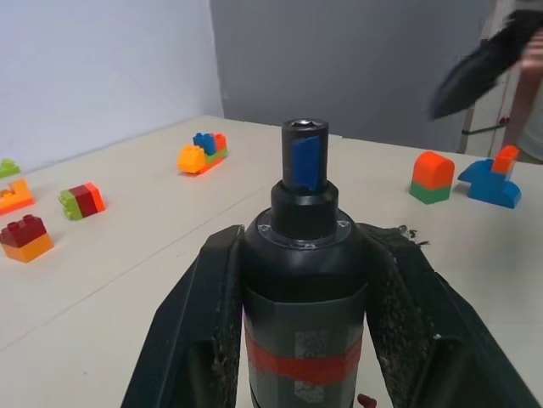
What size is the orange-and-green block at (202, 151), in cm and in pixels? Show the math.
Physical size ≈ 6.3 cm
Edge pixels: (202, 133), (202, 172)
Apparent size = 172 - 133 = 39 px
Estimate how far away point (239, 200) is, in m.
0.430
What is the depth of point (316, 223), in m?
0.078
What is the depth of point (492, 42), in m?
0.176
